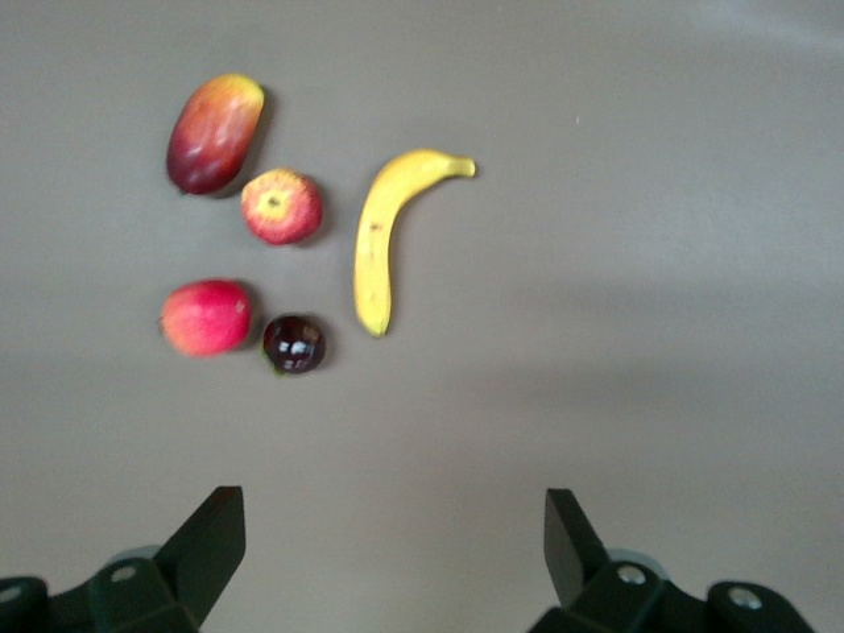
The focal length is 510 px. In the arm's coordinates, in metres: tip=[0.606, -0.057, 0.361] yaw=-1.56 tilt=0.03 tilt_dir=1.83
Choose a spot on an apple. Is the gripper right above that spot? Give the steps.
Apple: pixel (280, 203)
Where the gripper would land: (428, 348)
Error right in the image ≈ -0.125 m
Error up in the image ≈ 0.142 m
Image right, in the arm's axes = (cos(yaw), sin(yaw)) = (cos(-1.56), sin(-1.56)) = (0.011, -1.000)
Image up, in the arm's axes = (-sin(yaw), cos(yaw)) = (1.000, 0.011)
Move = error right * image right + error up * image up = -0.125 * (0.011, -1.000) + 0.142 * (1.000, 0.011) = (0.141, 0.127) m
Target = tip + move = (0.606, -0.057) + (0.141, 0.127) = (0.747, 0.070) m
Distance to move = sqrt(0.141^2 + 0.127^2) = 0.190 m
Lined up (within 0.02 m)? 0.190 >= 0.02, so no
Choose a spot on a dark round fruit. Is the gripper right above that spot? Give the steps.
Dark round fruit: pixel (294, 339)
Where the gripper would land: (428, 348)
Error right in the image ≈ -0.124 m
Error up in the image ≈ 0.018 m
Image right, in the arm's axes = (cos(yaw), sin(yaw)) = (cos(-1.56), sin(-1.56)) = (0.011, -1.000)
Image up, in the arm's axes = (-sin(yaw), cos(yaw)) = (1.000, 0.011)
Move = error right * image right + error up * image up = -0.124 * (0.011, -1.000) + 0.018 * (1.000, 0.011) = (0.017, 0.124) m
Target = tip + move = (0.606, -0.057) + (0.017, 0.124) = (0.623, 0.067) m
Distance to move = sqrt(0.017^2 + 0.124^2) = 0.125 m
Lined up (within 0.02 m)? 0.125 >= 0.02, so no
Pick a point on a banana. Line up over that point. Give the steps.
Banana: pixel (417, 170)
Where the gripper would land: (428, 348)
Error right in the image ≈ -0.004 m
Error up in the image ≈ 0.172 m
Image right, in the arm's axes = (cos(yaw), sin(yaw)) = (cos(-1.56), sin(-1.56)) = (0.011, -1.000)
Image up, in the arm's axes = (-sin(yaw), cos(yaw)) = (1.000, 0.011)
Move = error right * image right + error up * image up = -0.004 * (0.011, -1.000) + 0.172 * (1.000, 0.011) = (0.172, 0.006) m
Target = tip + move = (0.606, -0.057) + (0.172, 0.006) = (0.778, -0.051) m
Distance to move = sqrt(0.172^2 + 0.006^2) = 0.172 m
Lined up before moving (within 0.02 m)? 0.172 >= 0.02, so no
